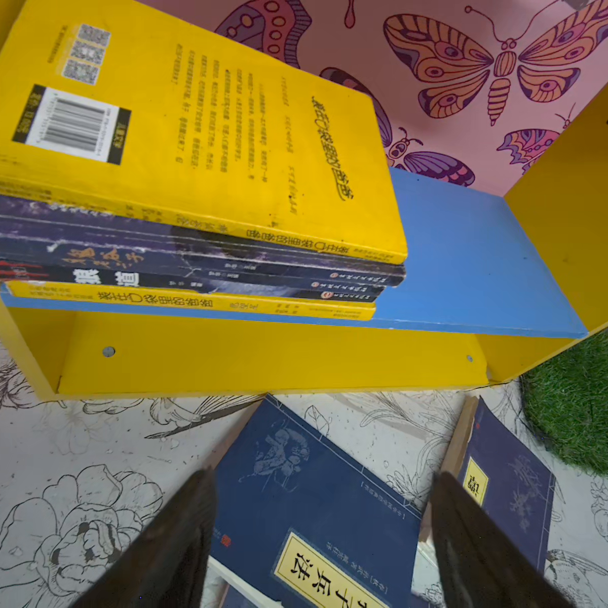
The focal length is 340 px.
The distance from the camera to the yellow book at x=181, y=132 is 17 cm.
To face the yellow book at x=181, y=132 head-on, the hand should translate 7 cm to the left and 8 cm up.
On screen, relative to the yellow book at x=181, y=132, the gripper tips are lower.
